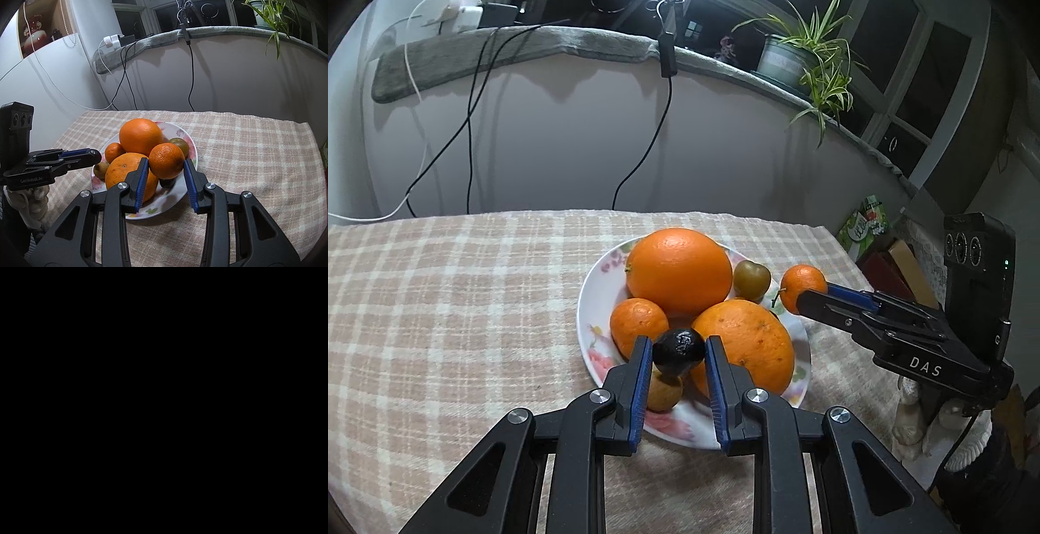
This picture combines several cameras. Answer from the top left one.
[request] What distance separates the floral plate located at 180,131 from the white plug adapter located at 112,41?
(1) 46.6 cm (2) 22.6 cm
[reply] 1
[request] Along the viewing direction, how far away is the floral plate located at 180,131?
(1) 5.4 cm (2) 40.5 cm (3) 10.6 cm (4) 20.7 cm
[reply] 4
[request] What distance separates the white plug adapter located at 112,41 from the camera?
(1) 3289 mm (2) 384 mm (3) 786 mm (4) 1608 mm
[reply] 2
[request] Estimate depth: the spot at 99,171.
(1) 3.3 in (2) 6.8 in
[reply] 2
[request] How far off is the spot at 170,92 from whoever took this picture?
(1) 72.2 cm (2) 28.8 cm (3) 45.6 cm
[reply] 3
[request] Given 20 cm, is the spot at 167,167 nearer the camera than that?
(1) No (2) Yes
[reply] 2
